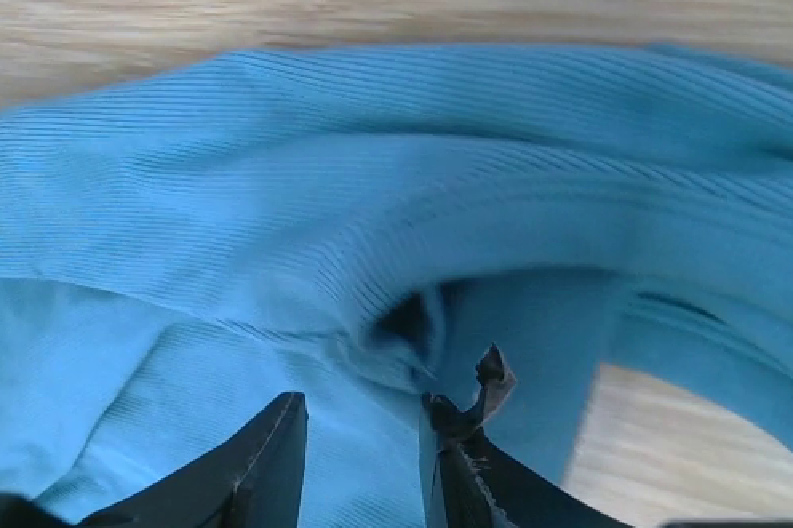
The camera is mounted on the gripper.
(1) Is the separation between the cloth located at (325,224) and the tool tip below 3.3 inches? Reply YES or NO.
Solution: YES.
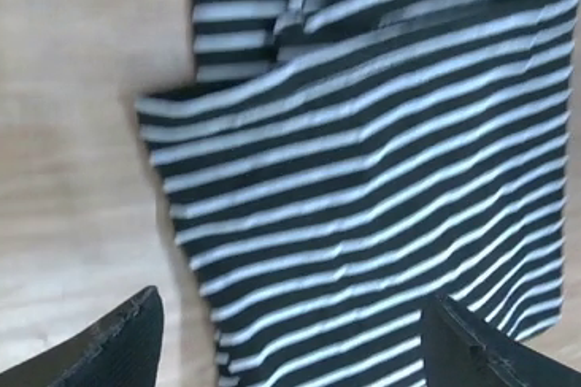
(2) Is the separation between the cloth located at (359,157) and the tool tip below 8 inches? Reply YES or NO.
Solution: YES.
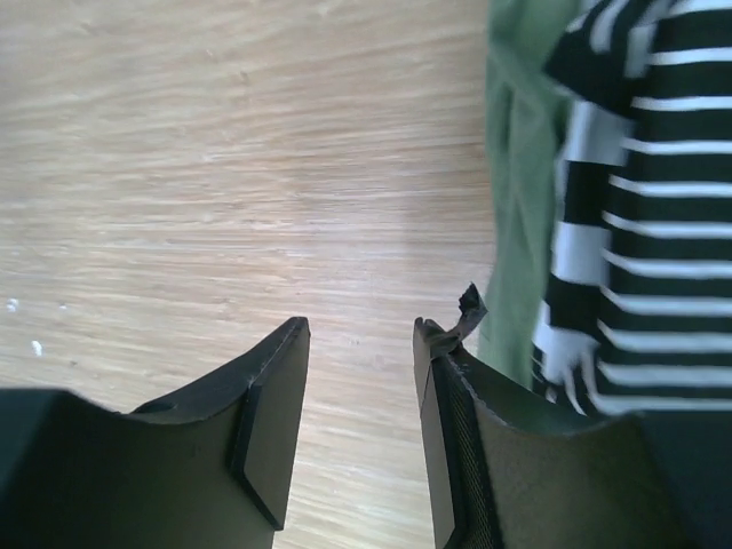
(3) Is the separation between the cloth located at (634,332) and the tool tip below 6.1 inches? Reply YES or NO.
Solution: YES.
